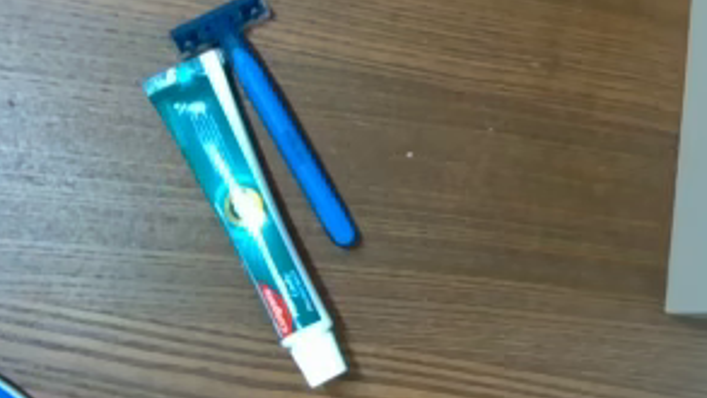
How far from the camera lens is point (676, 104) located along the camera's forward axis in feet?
1.152

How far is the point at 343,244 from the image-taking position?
334 millimetres

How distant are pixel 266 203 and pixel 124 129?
0.068 metres

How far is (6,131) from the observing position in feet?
1.128

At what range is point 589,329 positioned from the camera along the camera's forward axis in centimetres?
33.4

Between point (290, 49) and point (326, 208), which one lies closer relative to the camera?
point (326, 208)

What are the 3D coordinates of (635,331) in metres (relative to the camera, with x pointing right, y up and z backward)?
(0.126, -0.060, -0.334)

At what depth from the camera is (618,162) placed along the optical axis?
0.346 metres

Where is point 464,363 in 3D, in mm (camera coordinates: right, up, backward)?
(48, -70, -332)

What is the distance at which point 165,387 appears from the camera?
12.96 inches

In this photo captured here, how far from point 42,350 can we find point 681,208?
272 millimetres

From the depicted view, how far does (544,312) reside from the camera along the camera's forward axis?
33.5 cm

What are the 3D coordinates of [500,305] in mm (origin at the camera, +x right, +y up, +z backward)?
(64, -46, -336)

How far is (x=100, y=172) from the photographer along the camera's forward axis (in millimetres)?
342

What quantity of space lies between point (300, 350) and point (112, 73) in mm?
139

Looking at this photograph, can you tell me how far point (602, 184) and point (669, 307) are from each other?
6.4 cm

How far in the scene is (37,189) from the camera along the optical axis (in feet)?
1.116

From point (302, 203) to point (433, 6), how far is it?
107 mm

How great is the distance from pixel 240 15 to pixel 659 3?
0.193 metres
